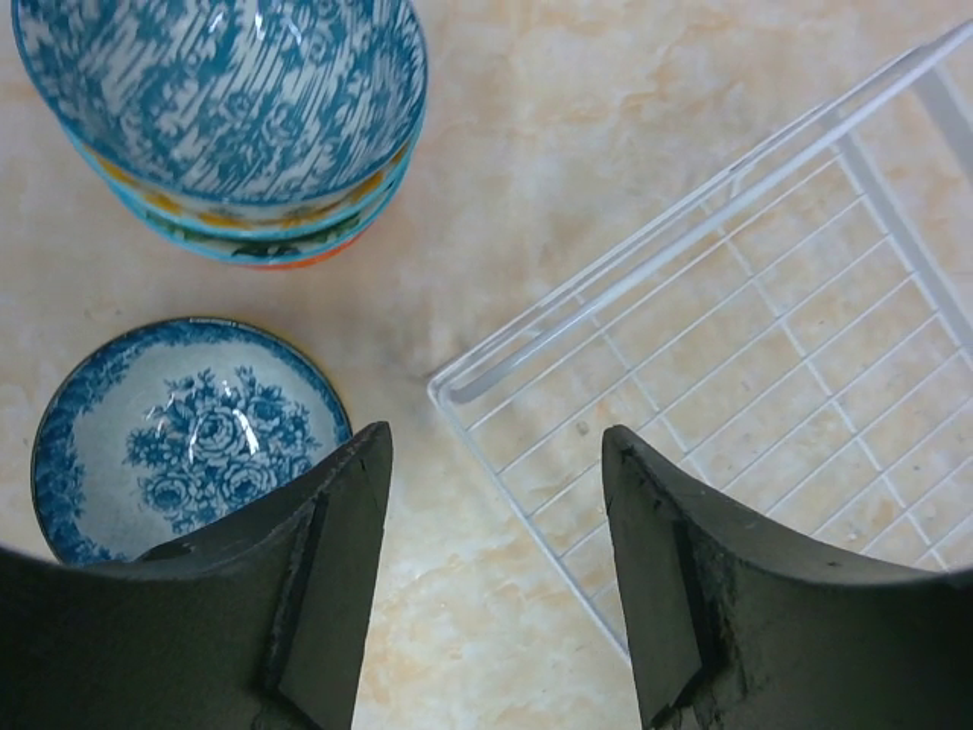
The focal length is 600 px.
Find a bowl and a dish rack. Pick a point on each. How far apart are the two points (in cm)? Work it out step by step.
Bowl: at (248, 110), depth ≈ 22.8 cm
Dish rack: at (779, 330), depth ≈ 36.1 cm
Difference in the image plane ≈ 28.0 cm
Depth difference = 36.1 - 22.8 = 13.3 cm
Total distance = √(difference in the image plane² + depth difference²) = √(28.0² + 13.3²) = 31.0 cm
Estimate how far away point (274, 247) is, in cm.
22.7
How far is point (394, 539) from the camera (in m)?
0.322
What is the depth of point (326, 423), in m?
0.254
